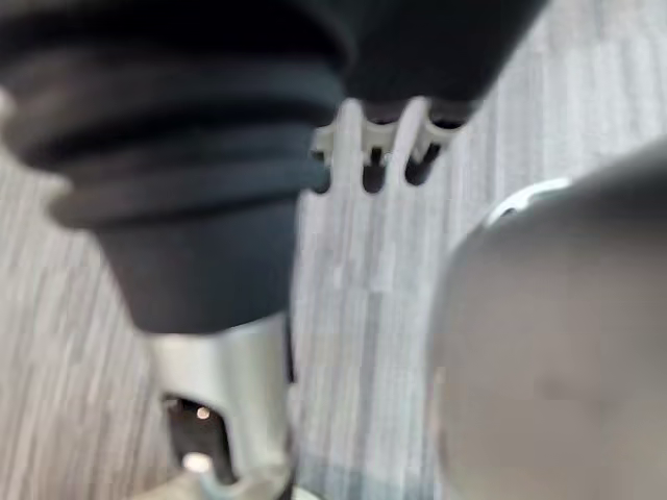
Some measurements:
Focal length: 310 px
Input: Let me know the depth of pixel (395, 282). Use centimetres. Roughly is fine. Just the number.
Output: 60
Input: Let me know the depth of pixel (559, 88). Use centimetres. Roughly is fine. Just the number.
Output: 56
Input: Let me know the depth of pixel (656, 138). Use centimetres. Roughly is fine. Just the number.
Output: 48
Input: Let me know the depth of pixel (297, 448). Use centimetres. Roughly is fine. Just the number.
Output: 61
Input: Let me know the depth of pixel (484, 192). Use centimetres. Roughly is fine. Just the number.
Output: 57
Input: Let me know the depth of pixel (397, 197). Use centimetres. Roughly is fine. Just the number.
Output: 64
